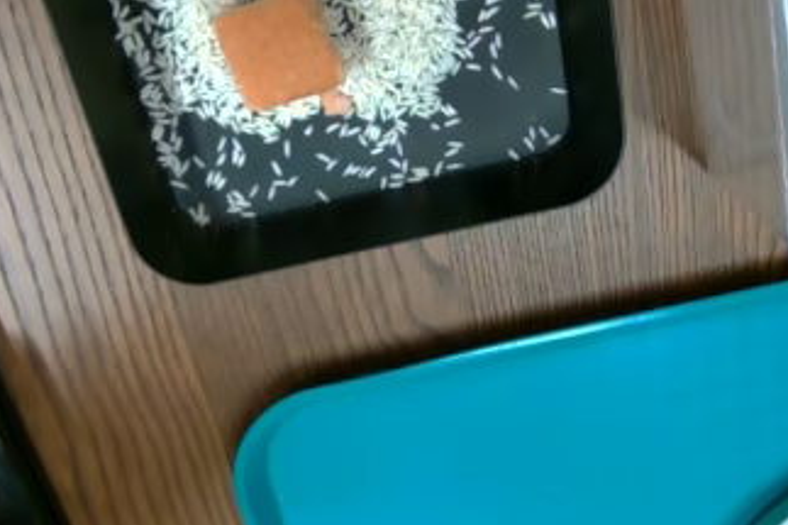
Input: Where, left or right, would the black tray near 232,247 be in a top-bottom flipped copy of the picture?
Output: Left
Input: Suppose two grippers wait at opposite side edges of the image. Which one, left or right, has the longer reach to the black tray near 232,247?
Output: Right
